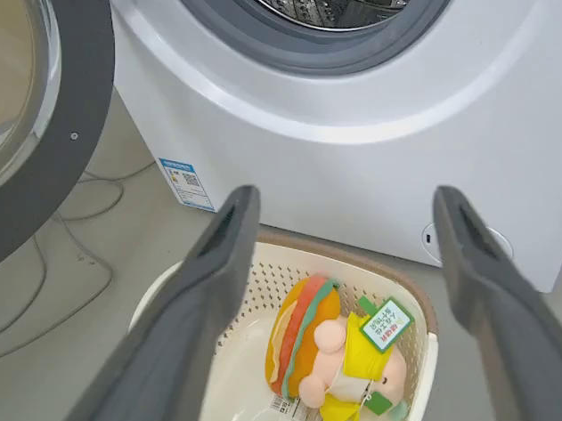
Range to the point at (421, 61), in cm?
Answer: ~40.1 centimetres
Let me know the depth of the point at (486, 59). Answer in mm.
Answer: ~366 millimetres
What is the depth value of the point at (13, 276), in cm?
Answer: ~83.1 centimetres
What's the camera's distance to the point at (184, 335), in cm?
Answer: ~7.7 centimetres
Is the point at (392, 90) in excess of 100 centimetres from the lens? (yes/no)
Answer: No
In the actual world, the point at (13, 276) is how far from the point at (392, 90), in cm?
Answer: ~73.7 centimetres
